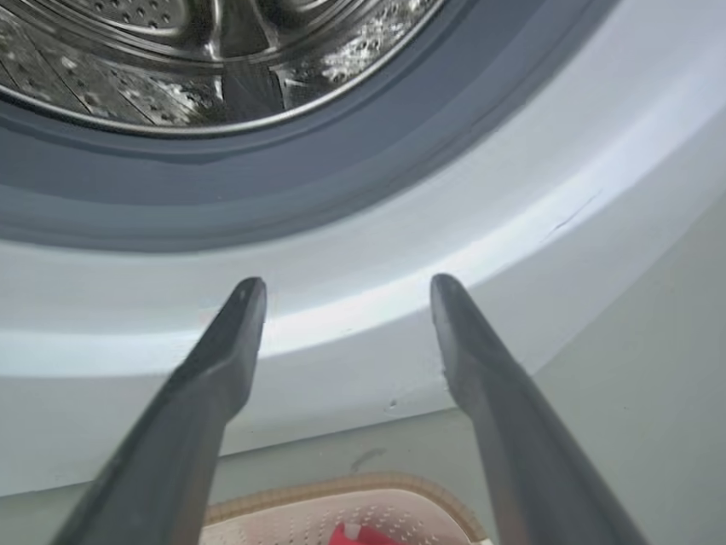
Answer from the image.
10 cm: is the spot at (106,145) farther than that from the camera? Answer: Yes.
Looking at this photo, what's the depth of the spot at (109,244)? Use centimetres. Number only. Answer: 19.8
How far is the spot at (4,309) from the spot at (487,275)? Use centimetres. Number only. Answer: 26.4
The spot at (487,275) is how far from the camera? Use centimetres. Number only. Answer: 25.8
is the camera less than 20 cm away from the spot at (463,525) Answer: No.
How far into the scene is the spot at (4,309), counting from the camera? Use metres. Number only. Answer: 0.210
